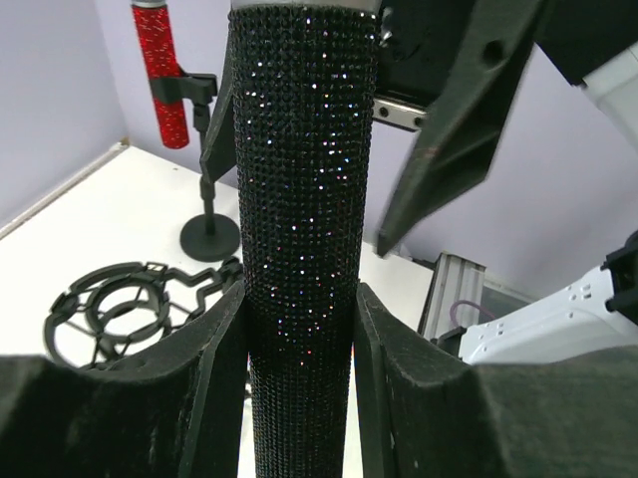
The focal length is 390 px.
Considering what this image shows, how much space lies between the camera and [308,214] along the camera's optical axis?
0.343ft

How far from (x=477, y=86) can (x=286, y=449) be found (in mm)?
147

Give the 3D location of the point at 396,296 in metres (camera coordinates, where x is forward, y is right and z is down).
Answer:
(0.711, 0.136, 0.095)

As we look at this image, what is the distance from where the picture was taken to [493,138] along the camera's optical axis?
170 millimetres

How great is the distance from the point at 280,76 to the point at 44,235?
75.3 centimetres

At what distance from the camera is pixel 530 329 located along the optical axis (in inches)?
15.41

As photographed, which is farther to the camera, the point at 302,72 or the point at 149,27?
the point at 149,27

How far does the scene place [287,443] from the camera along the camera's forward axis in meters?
0.14

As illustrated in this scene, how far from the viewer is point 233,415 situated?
0.10 meters

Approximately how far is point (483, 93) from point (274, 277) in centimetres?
10.1

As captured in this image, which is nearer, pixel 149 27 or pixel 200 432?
pixel 200 432

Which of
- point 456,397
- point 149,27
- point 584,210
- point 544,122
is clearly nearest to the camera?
point 456,397

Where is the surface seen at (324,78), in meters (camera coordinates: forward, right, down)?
(0.091, 0.001, -0.039)

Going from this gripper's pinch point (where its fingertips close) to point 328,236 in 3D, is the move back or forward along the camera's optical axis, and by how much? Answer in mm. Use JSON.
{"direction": "back", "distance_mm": 41}

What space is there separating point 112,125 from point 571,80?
34.15 inches

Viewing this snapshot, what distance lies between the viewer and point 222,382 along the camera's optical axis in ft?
0.31

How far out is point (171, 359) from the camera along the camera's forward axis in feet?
0.26

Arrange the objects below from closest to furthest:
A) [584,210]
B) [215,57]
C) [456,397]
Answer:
1. [456,397]
2. [584,210]
3. [215,57]

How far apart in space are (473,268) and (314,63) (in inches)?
30.02

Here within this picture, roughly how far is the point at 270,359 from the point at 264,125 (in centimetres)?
7.2

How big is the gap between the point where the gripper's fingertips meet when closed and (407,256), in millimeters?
680

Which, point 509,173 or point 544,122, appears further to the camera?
point 509,173

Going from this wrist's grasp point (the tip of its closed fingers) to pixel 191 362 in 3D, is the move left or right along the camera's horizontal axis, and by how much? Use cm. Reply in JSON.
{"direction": "left", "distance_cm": 1.9}

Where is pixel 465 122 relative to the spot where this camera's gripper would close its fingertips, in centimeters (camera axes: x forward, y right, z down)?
(0.4, 6.3, -6.6)

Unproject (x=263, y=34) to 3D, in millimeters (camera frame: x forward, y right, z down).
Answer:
(89, -13, -48)

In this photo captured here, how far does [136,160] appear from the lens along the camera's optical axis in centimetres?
83.2

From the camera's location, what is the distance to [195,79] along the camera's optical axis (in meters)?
0.49
